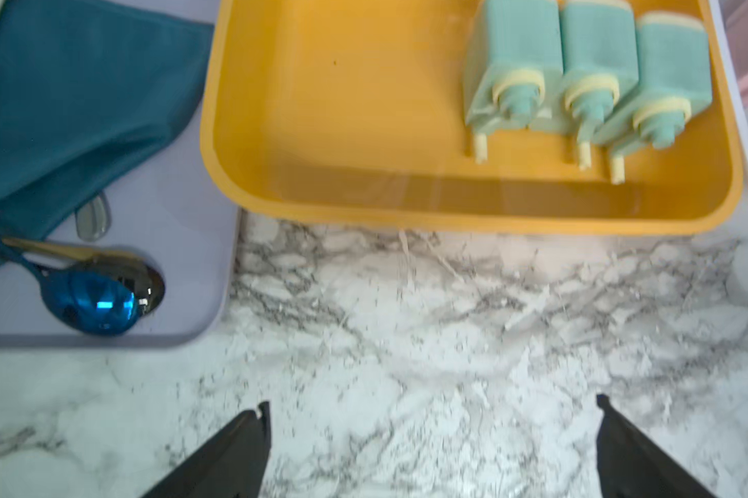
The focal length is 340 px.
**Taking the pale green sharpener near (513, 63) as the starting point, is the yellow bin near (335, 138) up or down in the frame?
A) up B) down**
B)

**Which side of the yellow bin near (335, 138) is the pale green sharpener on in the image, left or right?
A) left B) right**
B)

